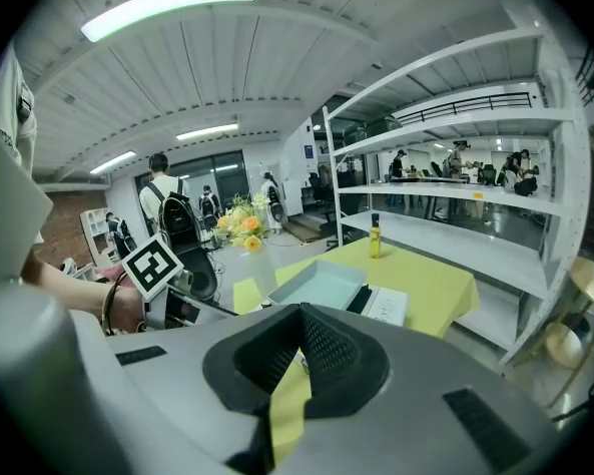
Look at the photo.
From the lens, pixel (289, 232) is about 3.74 meters away.
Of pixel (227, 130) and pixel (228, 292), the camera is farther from pixel (227, 130).
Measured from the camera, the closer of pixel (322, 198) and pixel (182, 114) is pixel (182, 114).
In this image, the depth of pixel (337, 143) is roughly 4.86 meters.
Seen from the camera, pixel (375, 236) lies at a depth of 0.62 meters.
